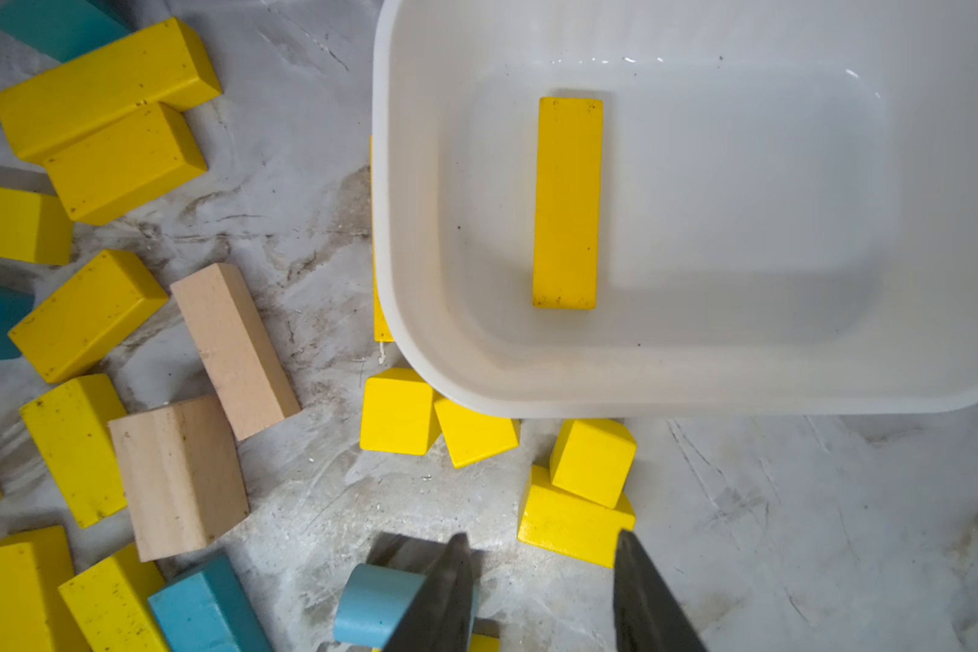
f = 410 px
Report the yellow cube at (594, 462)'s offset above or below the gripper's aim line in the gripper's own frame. 4.2 cm down
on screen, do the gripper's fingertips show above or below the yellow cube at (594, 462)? below
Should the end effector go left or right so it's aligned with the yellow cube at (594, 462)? right
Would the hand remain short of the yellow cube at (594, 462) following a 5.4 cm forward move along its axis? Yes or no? yes
